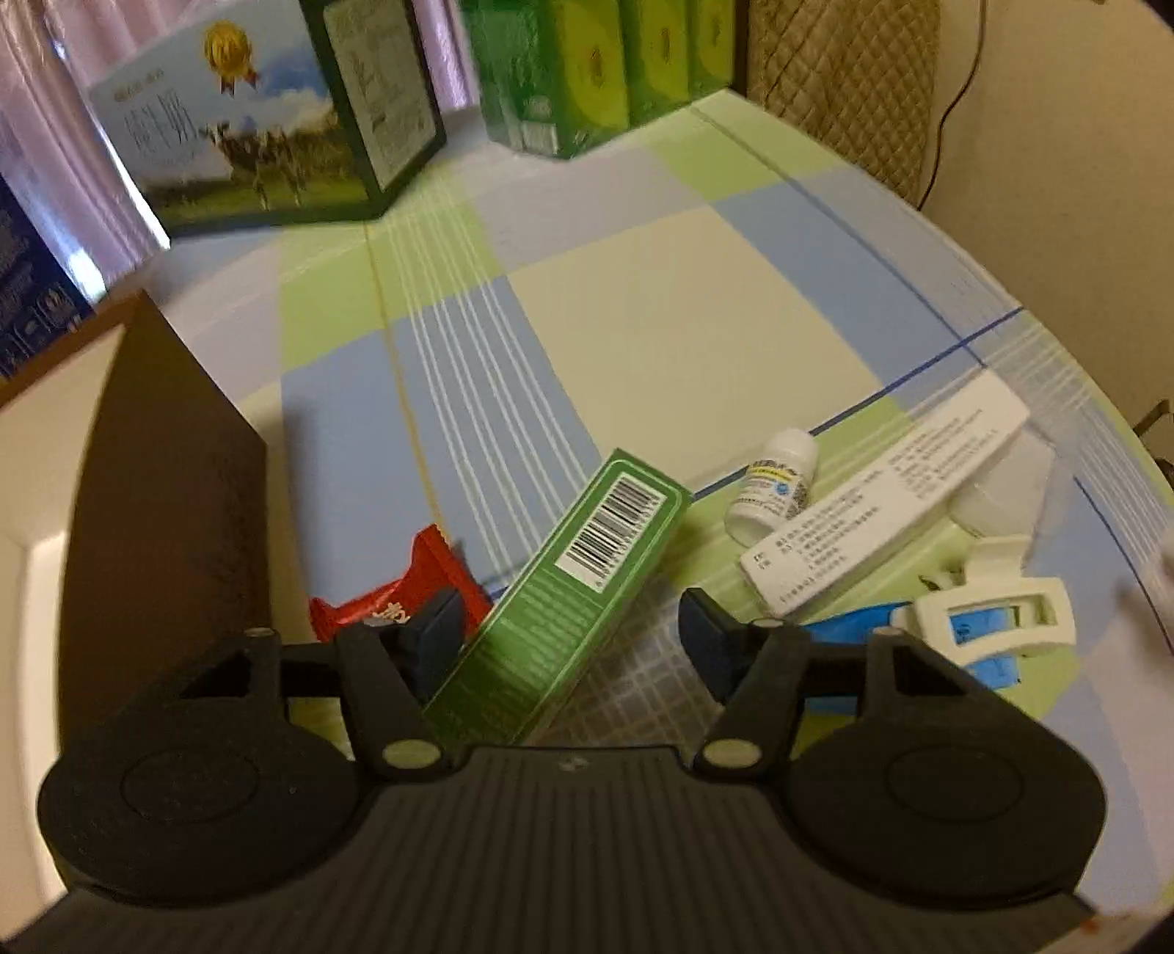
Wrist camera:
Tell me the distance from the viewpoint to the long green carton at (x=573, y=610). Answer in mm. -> Approximately 151 millimetres
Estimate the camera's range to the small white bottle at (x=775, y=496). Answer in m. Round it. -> Approximately 0.19 metres
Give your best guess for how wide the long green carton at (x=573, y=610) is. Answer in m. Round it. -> Approximately 0.03 metres
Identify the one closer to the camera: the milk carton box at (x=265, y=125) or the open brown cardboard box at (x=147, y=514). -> The open brown cardboard box
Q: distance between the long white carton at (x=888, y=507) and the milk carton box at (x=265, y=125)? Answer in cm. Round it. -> Approximately 42 centimetres
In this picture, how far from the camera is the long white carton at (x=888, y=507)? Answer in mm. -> Approximately 159 millimetres
